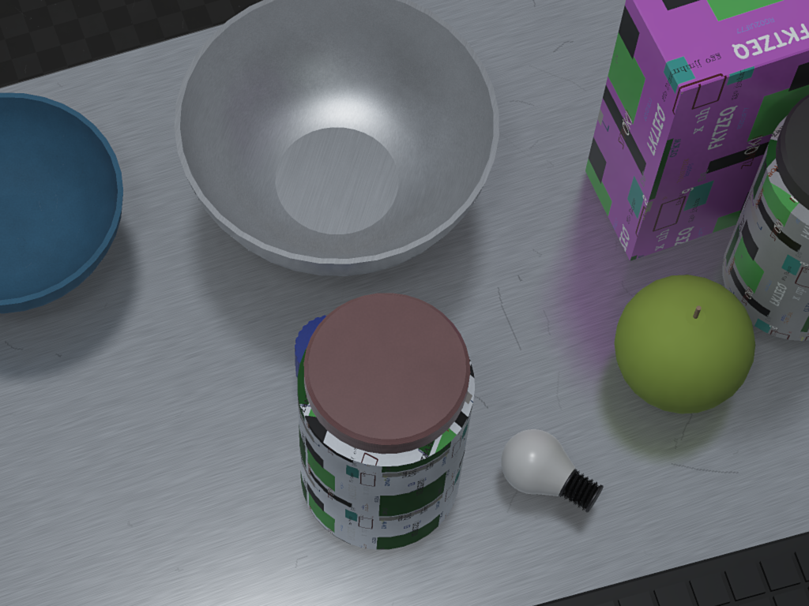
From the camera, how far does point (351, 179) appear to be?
1085 millimetres

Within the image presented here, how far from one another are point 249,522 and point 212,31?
30.2 cm

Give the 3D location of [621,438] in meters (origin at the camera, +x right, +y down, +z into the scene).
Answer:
(0.115, 0.072, 1.027)

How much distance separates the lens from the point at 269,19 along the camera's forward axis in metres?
1.07

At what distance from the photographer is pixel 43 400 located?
1025 mm

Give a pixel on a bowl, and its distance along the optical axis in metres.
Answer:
[336,132], 1.098 metres

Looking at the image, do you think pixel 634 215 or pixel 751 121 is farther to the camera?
pixel 634 215

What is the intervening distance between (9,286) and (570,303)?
30.5 cm

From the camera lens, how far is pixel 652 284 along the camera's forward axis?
3.317 ft

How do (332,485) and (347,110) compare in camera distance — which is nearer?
(332,485)

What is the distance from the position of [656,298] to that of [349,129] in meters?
0.21

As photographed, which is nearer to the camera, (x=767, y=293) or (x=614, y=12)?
(x=767, y=293)

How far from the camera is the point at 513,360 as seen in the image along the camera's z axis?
3.427 ft

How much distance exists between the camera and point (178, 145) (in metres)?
1.02

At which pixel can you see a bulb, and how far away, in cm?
[546, 469], 98.6 cm

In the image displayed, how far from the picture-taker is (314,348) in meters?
0.89

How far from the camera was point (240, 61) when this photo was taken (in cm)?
107.2

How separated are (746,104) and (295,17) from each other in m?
0.27

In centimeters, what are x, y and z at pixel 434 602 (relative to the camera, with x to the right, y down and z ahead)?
(1.5, 15.2, 98.4)
